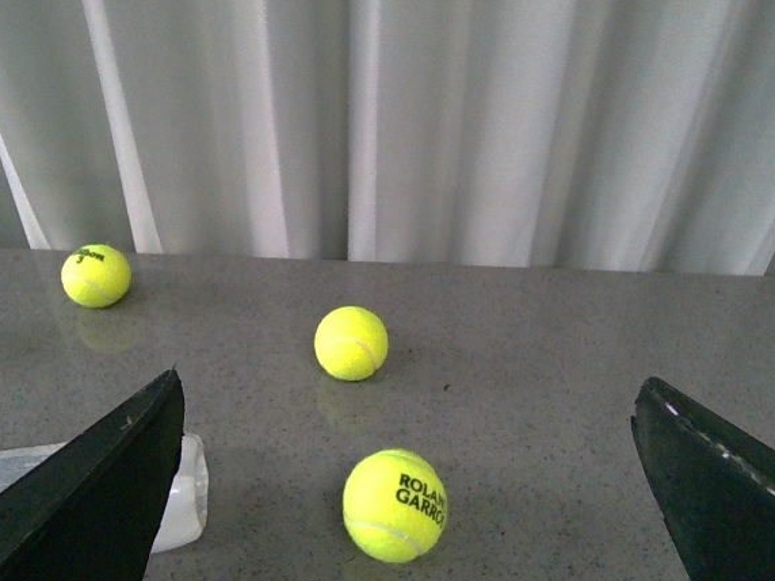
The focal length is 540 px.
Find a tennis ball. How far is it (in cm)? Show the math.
Pixel: (396, 504)
Edge pixels: (365, 458), (422, 553)
Apparent size = sqrt((422 - 365)^2 + (553 - 458)^2) = 111 px
True size ≈ 6.6 cm
Depth = focal length * true size / apparent size = 540 * 6.6 / 111 = 32.1 cm
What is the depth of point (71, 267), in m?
0.575
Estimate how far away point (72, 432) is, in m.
0.447
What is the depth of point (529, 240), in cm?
68.9
